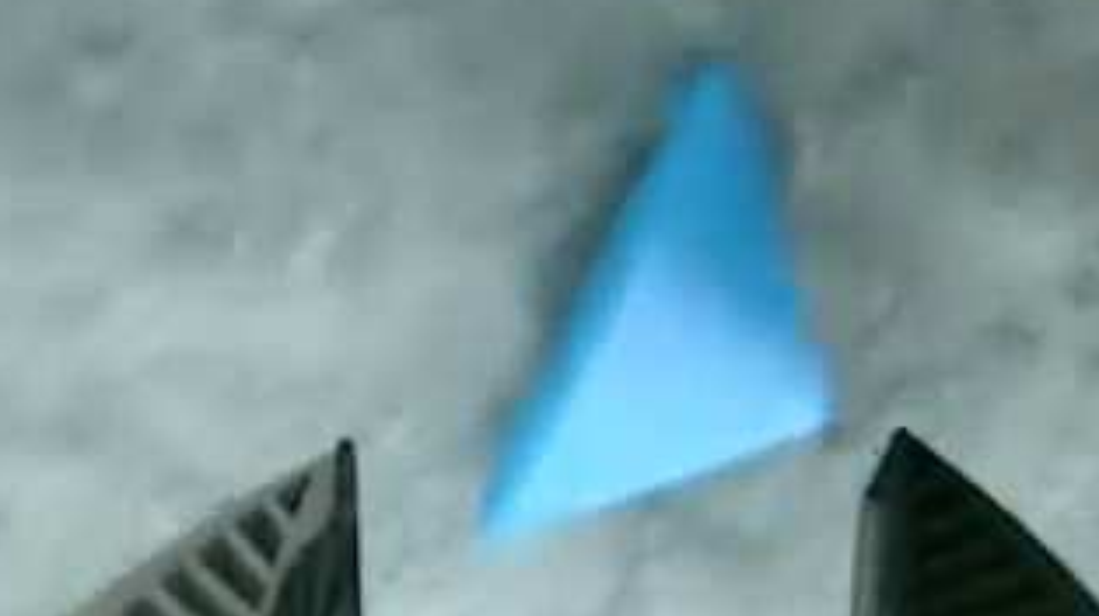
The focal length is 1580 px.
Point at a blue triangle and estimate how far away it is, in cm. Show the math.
Position in the image: (691, 369)
Endpoints: (581, 288), (827, 415)
Size in pixels = sqrt((827 - 581)^2 + (415 - 288)^2) = 277 px
Actual size: about 2.7 cm
Depth = focal length * actual size / size in pixels = 1580 * 2.7 / 277 = 15.4 cm
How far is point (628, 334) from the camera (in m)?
0.142
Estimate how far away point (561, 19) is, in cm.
13.6
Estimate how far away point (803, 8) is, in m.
0.138
